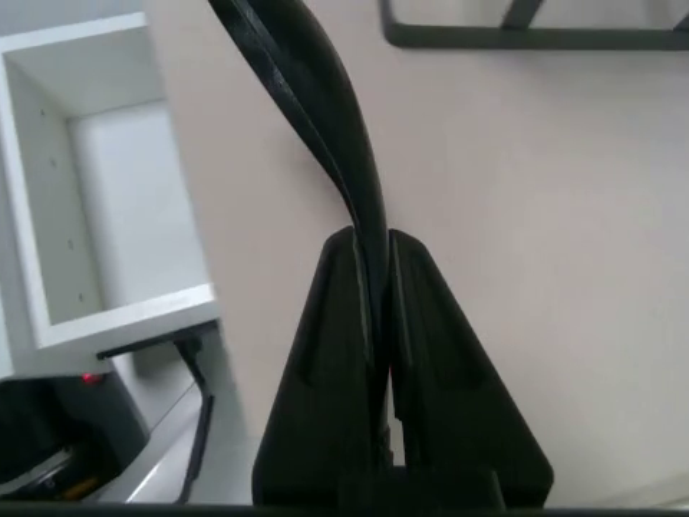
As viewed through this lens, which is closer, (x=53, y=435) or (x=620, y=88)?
(x=620, y=88)

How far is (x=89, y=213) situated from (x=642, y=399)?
1.945ft

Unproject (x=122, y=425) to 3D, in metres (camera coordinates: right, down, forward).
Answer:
(-0.324, 0.244, 0.676)

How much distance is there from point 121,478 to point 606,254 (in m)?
0.71

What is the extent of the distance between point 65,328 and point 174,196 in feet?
0.71

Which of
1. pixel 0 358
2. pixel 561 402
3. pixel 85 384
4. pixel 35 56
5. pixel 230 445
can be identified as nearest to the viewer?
pixel 561 402

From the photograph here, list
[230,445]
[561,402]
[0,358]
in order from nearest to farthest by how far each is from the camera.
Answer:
[561,402] → [0,358] → [230,445]

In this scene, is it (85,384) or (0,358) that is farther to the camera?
(85,384)

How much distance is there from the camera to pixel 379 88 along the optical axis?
0.655 feet

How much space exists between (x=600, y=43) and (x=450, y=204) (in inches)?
4.46

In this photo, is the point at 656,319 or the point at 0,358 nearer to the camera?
the point at 656,319

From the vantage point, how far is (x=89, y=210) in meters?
0.58

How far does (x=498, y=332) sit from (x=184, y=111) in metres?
0.15

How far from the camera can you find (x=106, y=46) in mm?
494

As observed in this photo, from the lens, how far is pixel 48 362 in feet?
1.47

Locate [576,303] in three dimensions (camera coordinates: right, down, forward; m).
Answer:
(0.096, 0.019, 0.197)

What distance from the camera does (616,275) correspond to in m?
0.20

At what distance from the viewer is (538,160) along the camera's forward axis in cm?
20.8

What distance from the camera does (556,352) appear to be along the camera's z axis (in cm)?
19.0

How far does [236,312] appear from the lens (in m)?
0.17

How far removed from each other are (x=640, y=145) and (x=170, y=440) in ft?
2.24

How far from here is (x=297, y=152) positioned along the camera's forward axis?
0.613 feet

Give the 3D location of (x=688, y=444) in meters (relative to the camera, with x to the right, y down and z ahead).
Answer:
(0.139, 0.075, 0.191)
